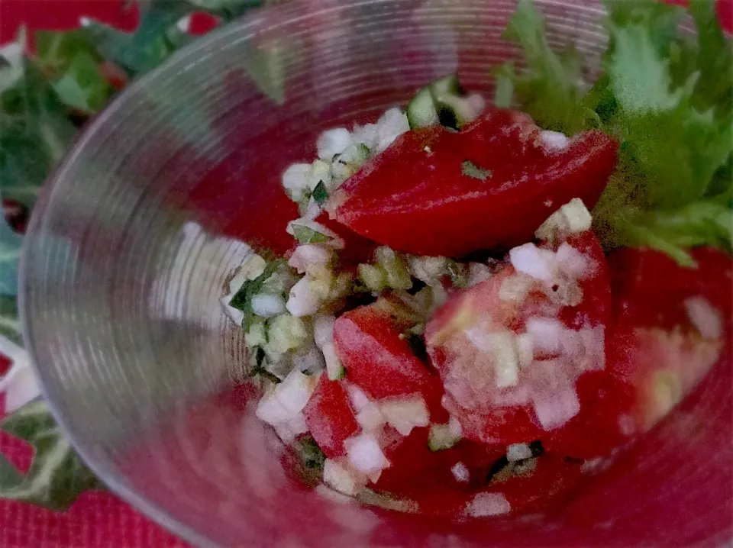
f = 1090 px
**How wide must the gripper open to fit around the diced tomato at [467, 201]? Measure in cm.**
2.0 cm

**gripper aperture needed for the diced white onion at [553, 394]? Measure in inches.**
0.3 in

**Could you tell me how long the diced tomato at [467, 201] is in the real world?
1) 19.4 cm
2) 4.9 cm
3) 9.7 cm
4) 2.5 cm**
2) 4.9 cm

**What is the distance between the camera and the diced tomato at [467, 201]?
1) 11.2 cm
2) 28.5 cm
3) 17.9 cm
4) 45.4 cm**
3) 17.9 cm

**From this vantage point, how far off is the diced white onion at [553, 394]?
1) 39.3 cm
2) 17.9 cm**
2) 17.9 cm

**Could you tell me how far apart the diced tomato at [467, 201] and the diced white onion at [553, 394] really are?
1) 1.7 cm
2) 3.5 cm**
2) 3.5 cm

